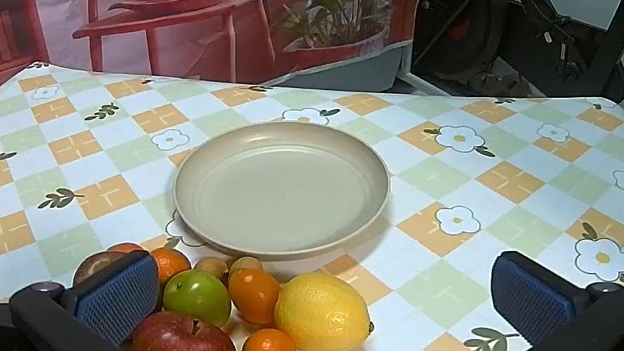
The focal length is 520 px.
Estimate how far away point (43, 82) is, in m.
0.690
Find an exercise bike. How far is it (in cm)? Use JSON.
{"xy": [471, 24], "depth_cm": 146.3}
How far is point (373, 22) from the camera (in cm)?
142.6
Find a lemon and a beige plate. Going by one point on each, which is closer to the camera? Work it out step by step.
Lemon: at (319, 307), depth ≈ 32.1 cm
Beige plate: at (284, 188), depth ≈ 49.2 cm
Depths: 32.1 < 49.2
Answer: lemon
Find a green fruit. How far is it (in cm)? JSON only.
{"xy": [199, 295], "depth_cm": 33.3}
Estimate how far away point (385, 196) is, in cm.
44.8
